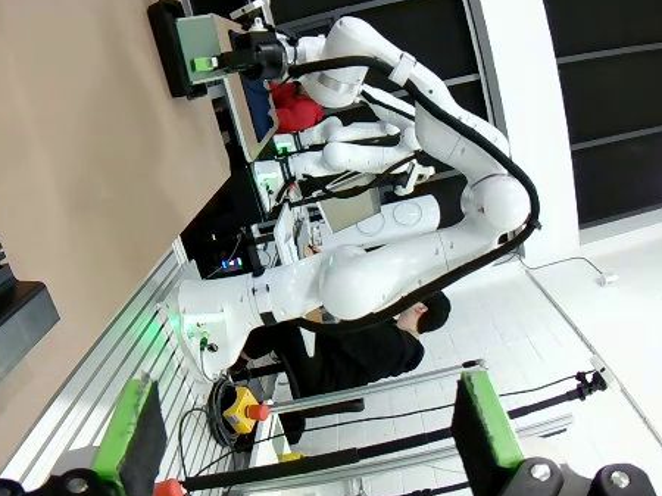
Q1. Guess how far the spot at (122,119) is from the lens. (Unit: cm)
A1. Close to 62.4 centimetres.

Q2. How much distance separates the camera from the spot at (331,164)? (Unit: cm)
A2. 207.2 centimetres or so.

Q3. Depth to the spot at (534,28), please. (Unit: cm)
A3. Roughly 427.7 centimetres.

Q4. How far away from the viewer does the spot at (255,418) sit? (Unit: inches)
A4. Depth: 43.3 inches.

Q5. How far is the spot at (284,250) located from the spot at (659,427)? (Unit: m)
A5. ~2.572 metres

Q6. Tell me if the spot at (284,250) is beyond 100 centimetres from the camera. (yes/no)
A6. Yes

